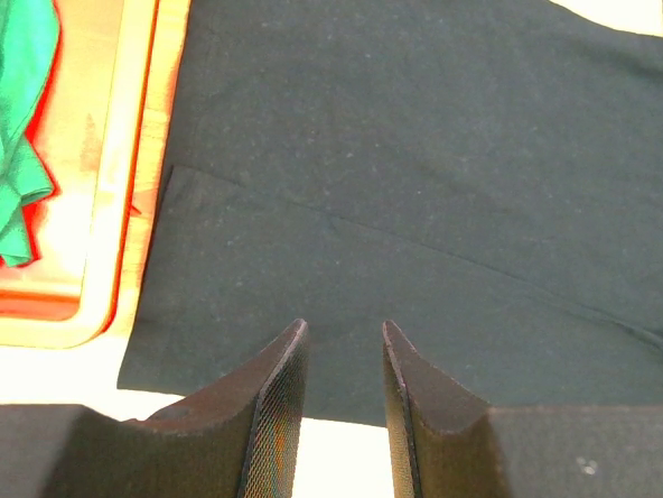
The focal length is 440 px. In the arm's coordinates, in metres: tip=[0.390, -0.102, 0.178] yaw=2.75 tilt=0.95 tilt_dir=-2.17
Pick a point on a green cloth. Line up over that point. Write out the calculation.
Green cloth: at (19, 137)
Going straight down, the gripper lands at: (288, 313)
Gap right in the image ≈ -0.155 m
Gap up in the image ≈ 0.102 m
Image right, in the arm's axes = (cos(yaw), sin(yaw)) = (cos(2.75), sin(2.75)) = (-0.924, 0.382)
Image up, in the arm's axes = (-sin(yaw), cos(yaw)) = (-0.382, -0.924)
Move = gap right × image right + gap up × image up = -0.155 × (-0.924, 0.382) + 0.102 × (-0.382, -0.924) = (0.104, -0.153) m
Target = tip + move = (0.390, -0.102) + (0.104, -0.153) = (0.494, -0.255) m
Length of the move = √(0.104² + (-0.153)²) = 0.185 m
Lined up already (within 0.02 m)? 0.185 ≥ 0.02, so no
